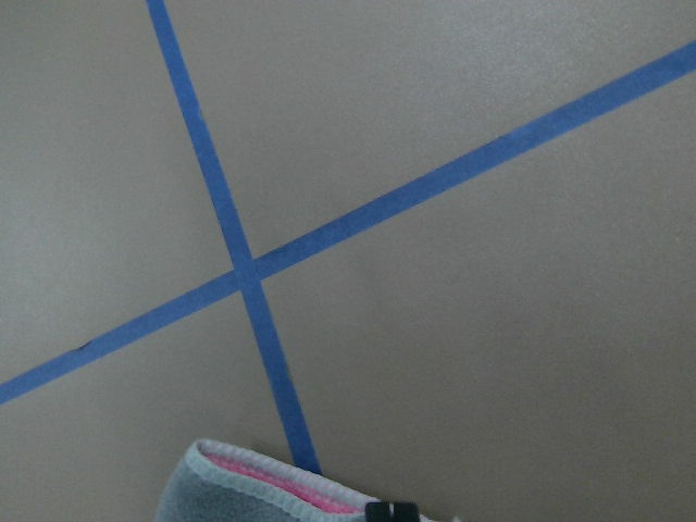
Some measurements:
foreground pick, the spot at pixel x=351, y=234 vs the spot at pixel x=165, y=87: the spot at pixel x=351, y=234
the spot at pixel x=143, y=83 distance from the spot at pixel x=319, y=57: 99 mm
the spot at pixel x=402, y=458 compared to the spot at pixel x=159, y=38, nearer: the spot at pixel x=402, y=458
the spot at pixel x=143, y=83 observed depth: 263 mm
